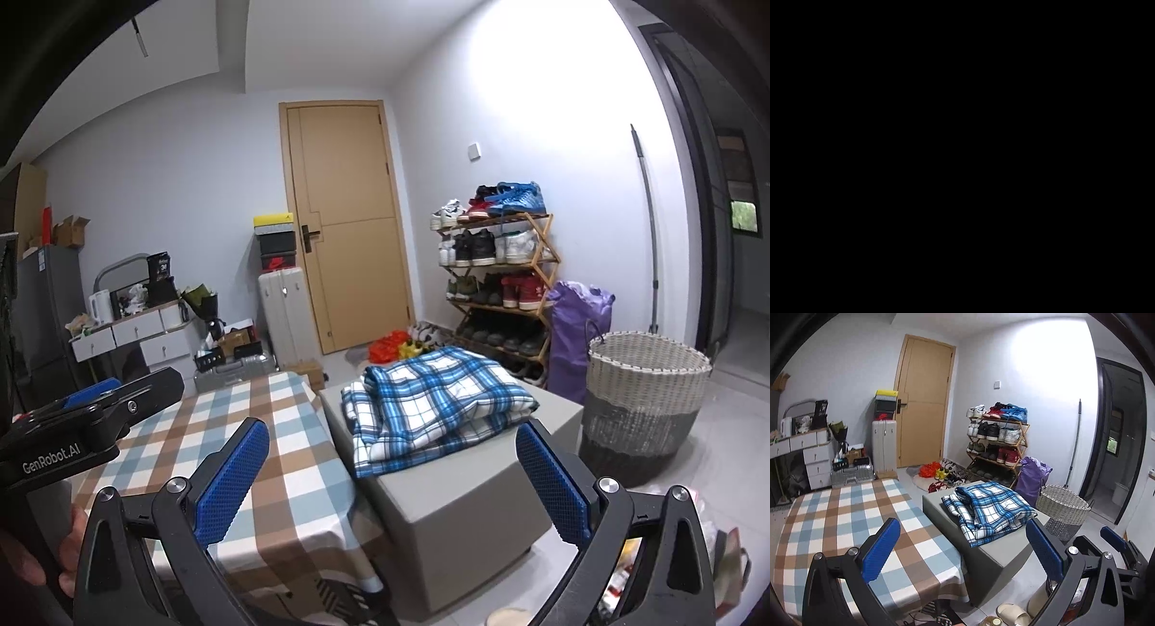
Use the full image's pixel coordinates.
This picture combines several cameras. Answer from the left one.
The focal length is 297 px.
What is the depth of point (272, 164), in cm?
176.1
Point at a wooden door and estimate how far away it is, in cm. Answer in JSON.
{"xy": [346, 226], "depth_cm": 214.8}
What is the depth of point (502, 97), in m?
1.131
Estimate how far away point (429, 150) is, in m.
1.861
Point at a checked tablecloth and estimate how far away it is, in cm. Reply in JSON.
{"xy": [291, 459], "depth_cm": 49.3}
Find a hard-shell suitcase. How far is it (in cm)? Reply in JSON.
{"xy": [285, 313], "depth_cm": 171.1}
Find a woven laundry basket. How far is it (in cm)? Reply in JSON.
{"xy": [645, 400], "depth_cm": 56.5}
